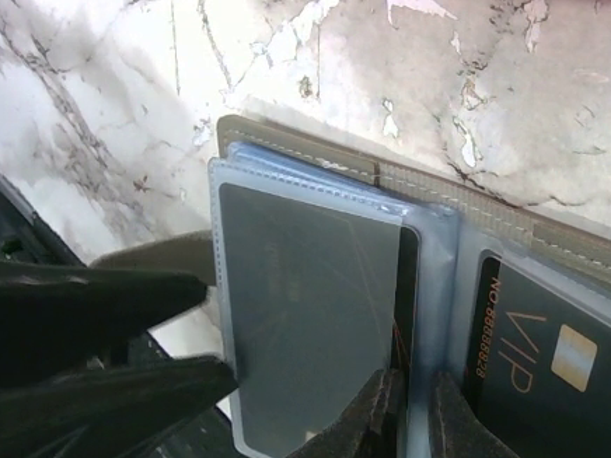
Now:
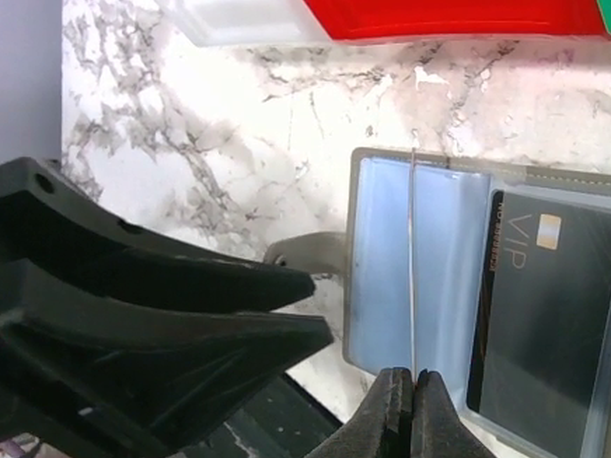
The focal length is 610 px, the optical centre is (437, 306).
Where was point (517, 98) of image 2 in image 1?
[610, 75]
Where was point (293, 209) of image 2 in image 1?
[197, 190]
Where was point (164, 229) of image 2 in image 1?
[32, 175]
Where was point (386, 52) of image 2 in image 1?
out of view
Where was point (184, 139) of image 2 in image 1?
[31, 47]
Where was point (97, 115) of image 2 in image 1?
out of view
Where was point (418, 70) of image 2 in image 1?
out of view
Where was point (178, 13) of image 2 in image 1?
out of view
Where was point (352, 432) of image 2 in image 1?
on the gripper
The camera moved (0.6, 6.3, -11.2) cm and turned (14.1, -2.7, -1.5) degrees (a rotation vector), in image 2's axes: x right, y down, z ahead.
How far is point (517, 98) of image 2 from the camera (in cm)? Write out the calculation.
In image 1: (610, 75)
Lens distortion: small
Without the rotation = (610, 75) rotated by (-14.1, 2.7, 1.5) degrees = (634, 238)
Parallax in y = 238 - 98 = 140 px
Pixels from centre = 238 - 306 = -68 px
Depth = (focal length * move down - pixels from centre * move ahead) / parallax = (610 * 6.3 - (-68) * (-11.2)) / 140 = (3843 - 761.6) / 140 = 3081.4 / 140 = 22.0 cm
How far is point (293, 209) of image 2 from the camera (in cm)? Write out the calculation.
In image 1: (197, 190)
Lens distortion: small
Without the rotation = (197, 190) rotated by (-14.1, 2.7, 1.5) degrees = (235, 337)
Parallax in y = 337 - 209 = 128 px
Pixels from centre = 337 - 306 = 31 px
Depth = (focal length * move down - pixels from centre * move ahead) / parallax = (610 * 6.3 - 31 * (-11.2)) / 128 = (3843 - (-347.2)) / 128 = 4190.2 / 128 = 32.7 cm
